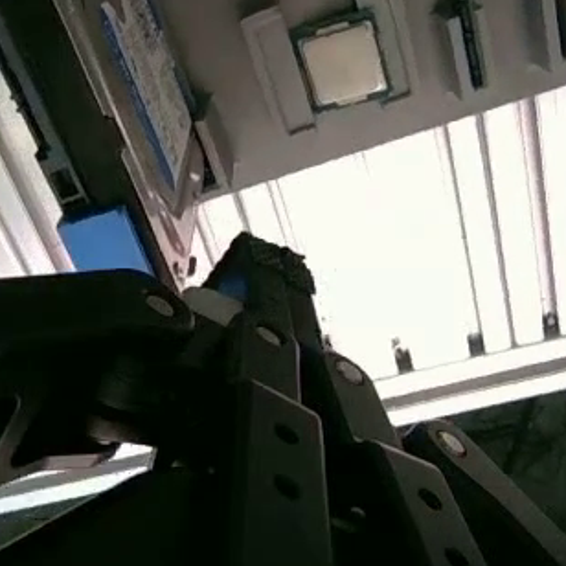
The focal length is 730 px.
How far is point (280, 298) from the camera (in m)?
0.145
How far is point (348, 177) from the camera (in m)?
0.355
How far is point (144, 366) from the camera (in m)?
0.109
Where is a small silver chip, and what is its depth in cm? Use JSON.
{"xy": [339, 52], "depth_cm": 30.7}
